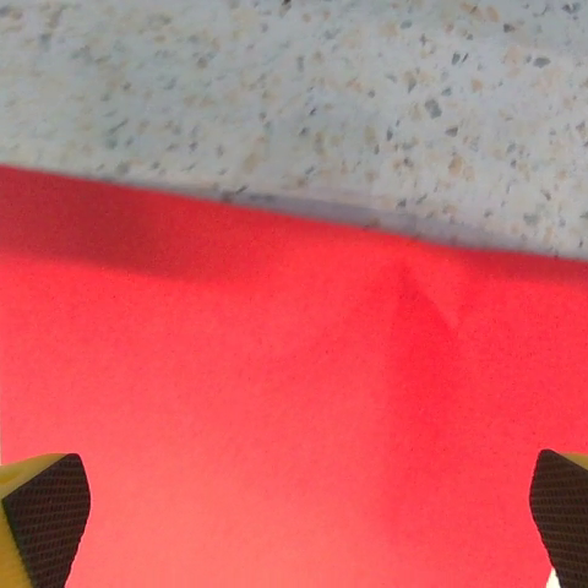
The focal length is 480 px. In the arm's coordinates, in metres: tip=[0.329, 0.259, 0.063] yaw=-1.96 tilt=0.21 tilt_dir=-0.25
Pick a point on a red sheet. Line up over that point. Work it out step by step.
Red sheet: at (297, 403)
Spot straight below the gripper: (314, 370)
Gap right in the image ≈ -0.005 m
Gap up in the image ≈ -0.011 m
Image right, in the arm's axes = (cos(yaw), sin(yaw)) = (cos(-1.96), sin(-1.96)) = (-0.379, -0.925)
Image up, in the arm's axes = (-sin(yaw), cos(yaw)) = (0.925, -0.379)
Move = gap right × image right + gap up × image up = -0.005 × (-0.379, -0.925) + (-0.011) × (0.925, -0.379) = (-0.008, 0.009) m
Goal = tip + move = (0.329, 0.259) + (-0.008, 0.009) = (0.321, 0.268) m
Length of the move = √((-0.008)² + 0.009²) = 0.012 m
Lined up before the move (within 0.02 m)? 0.012 < 0.02, so yes
